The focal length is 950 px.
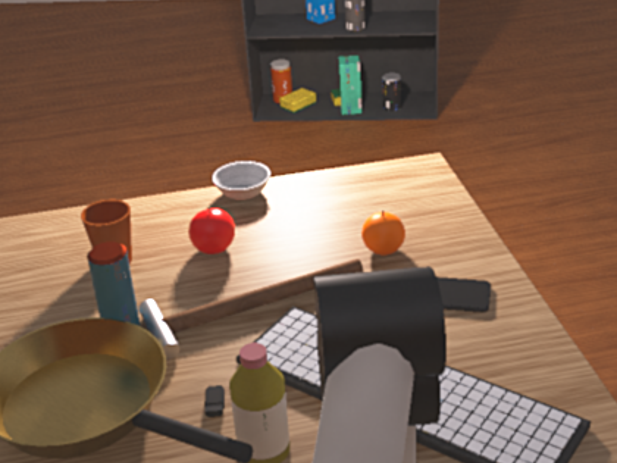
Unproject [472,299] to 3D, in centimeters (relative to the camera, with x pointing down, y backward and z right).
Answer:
(9.6, -134.1, 23.1)

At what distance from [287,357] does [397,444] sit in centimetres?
45.5

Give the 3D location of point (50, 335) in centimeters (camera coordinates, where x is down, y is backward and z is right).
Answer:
(14.1, -128.3, -34.9)

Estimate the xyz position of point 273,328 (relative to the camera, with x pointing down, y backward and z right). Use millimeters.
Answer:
(133, -1296, -47)

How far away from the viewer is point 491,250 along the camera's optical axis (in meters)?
1.456

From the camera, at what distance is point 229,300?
4.403 feet

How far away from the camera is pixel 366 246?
1.450 meters

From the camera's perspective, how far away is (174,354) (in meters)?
1.280

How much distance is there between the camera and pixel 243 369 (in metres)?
1.055

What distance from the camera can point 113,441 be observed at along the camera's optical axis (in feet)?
3.763

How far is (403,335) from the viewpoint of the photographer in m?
0.821

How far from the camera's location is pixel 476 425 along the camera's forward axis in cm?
112.0

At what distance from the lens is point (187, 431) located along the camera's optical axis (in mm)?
1079

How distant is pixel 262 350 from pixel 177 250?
492 mm

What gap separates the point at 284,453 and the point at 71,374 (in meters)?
0.331
